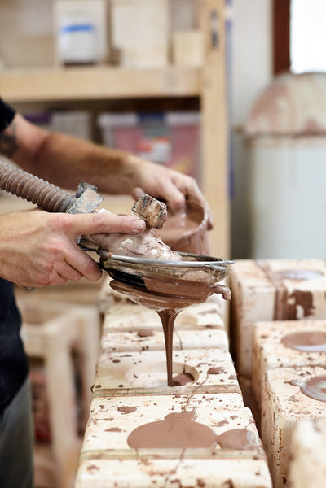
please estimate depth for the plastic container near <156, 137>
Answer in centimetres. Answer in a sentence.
The plastic container near <156, 137> lies at roughly 189.6 centimetres from the camera.
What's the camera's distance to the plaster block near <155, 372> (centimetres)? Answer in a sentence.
The distance from the camera to the plaster block near <155, 372> is 101.8 centimetres.
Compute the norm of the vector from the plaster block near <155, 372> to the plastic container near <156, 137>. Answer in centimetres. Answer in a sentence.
The straight-line distance between the plaster block near <155, 372> and the plastic container near <156, 137> is 97.2 centimetres.
